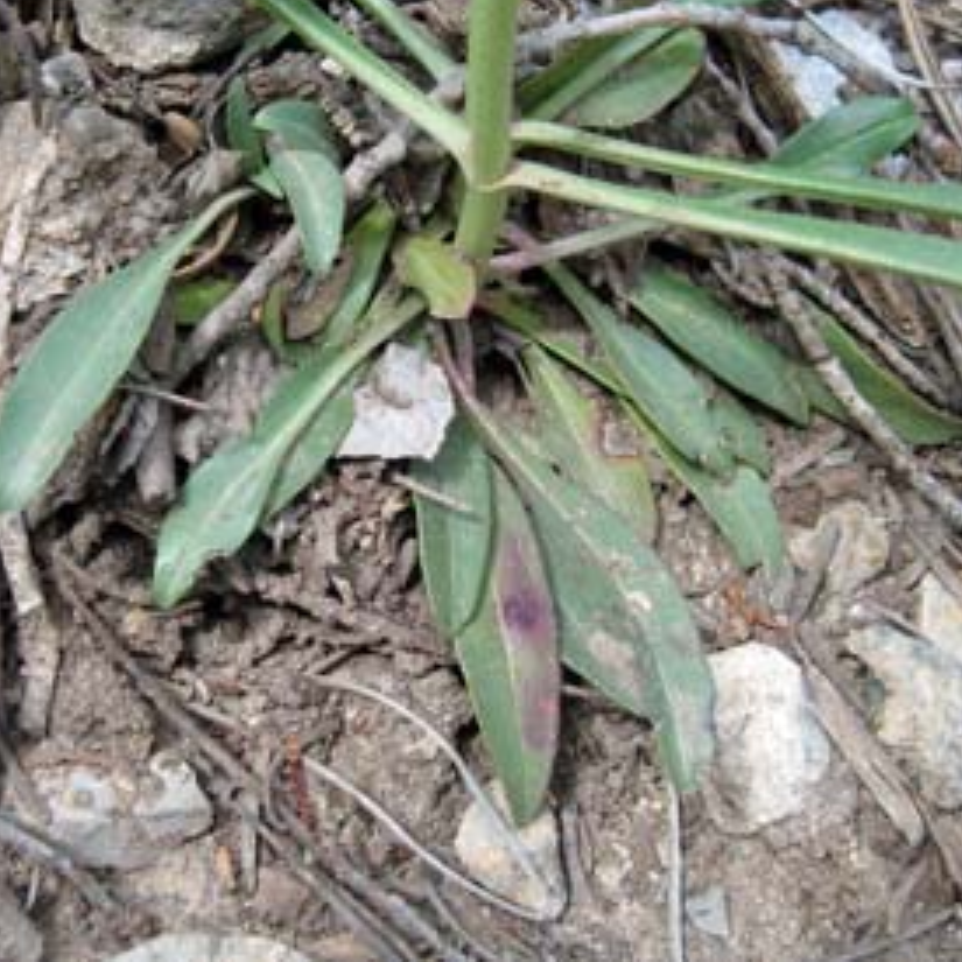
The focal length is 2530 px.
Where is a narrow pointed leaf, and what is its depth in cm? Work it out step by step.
Position in the image: (613, 606)
Endpoints: (477, 407), (704, 764)
Size in the image = √((704 - 477)² + (764 - 407)²) = 423 px
Real size ≈ 6.6 cm
Depth = focal length · real size / size in the image = 2530 · 6.6 / 423 = 39.5 cm
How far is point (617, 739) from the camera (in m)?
0.395
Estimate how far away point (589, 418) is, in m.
0.417
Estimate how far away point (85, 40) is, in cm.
41.6
